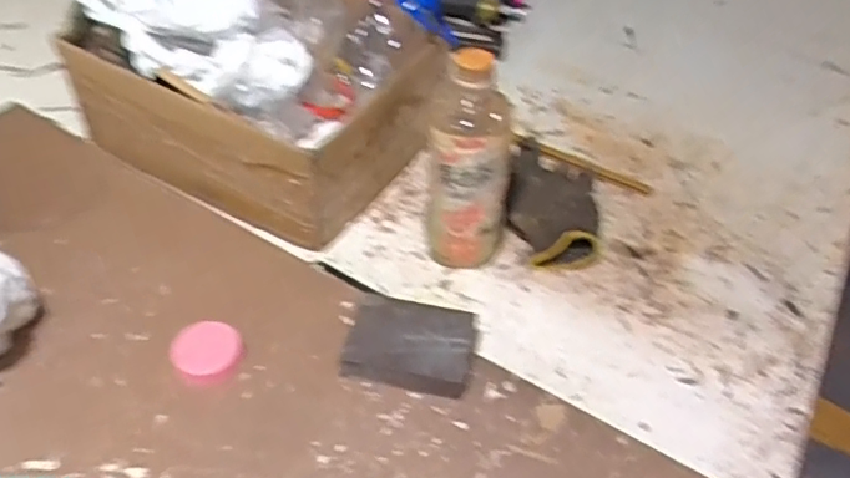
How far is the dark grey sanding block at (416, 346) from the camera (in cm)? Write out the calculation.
Endpoints: (348, 332), (473, 357)
Physical span ≈ 10.1 cm
Apparent span = √((473 − 348)² + (357 − 332)²) = 127 px
Focal length ≈ 710 px
Depth = focal length × physical span / apparent span = 710 × 10.1 / 127 = 56.5 cm
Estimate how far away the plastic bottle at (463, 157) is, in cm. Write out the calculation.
Endpoints: (471, 47), (466, 268)
Physical span ≈ 18.7 cm
Apparent span = √((471 − 466)² + (268 − 47)²) = 221 px
Depth = focal length × physical span / apparent span = 710 × 18.7 / 221 = 60.1 cm
